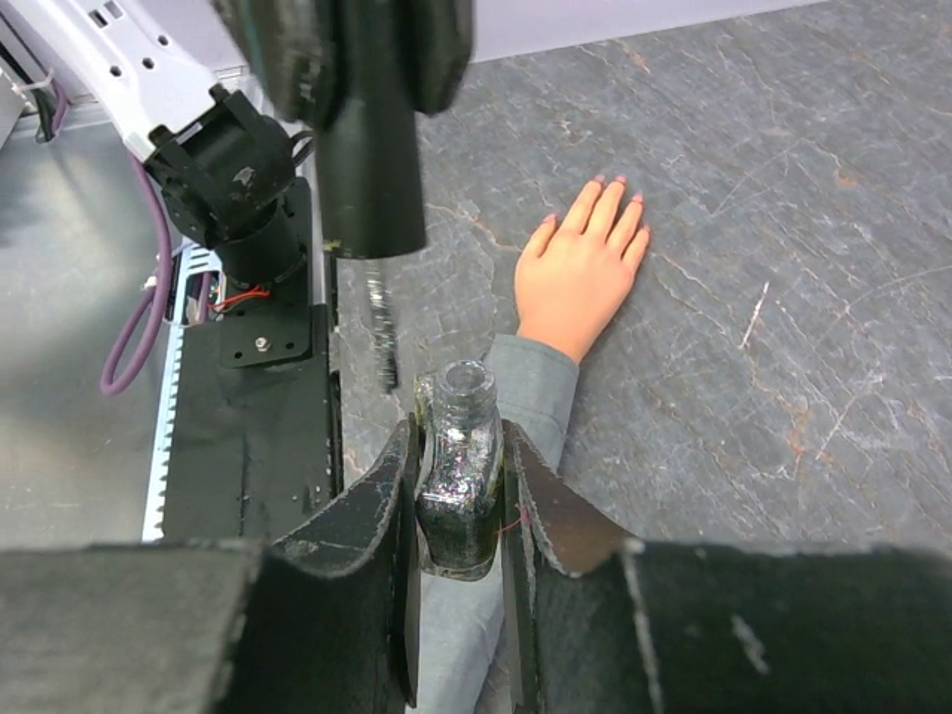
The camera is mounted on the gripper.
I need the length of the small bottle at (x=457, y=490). 4 centimeters.
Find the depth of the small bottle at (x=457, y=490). 11 centimeters.
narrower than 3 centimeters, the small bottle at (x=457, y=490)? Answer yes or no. Yes.
